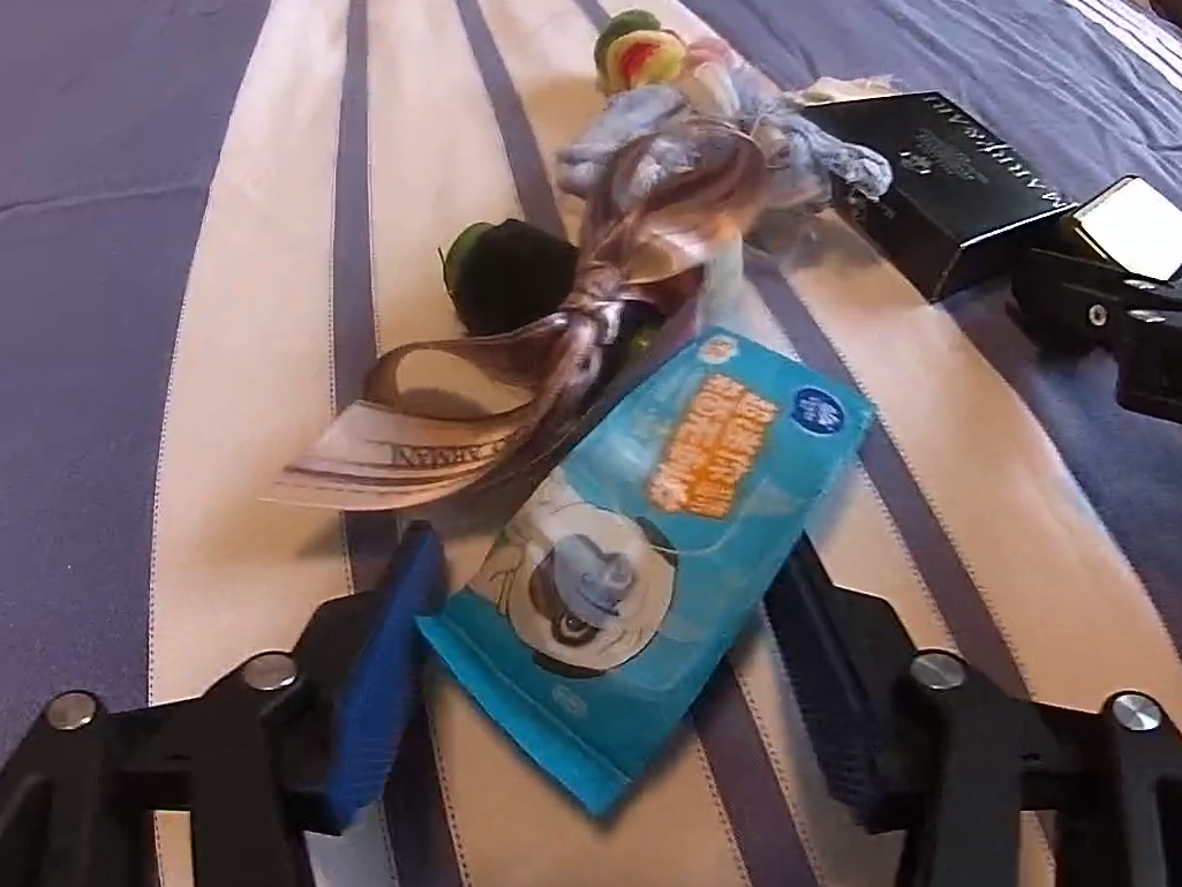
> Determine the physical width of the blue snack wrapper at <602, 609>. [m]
Roughly 0.039 m.
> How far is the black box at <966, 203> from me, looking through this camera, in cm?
Approximately 18.3 cm.
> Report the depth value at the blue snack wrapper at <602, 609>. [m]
Maybe 0.102 m.
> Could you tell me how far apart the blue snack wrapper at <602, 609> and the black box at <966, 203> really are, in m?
roughly 0.155 m
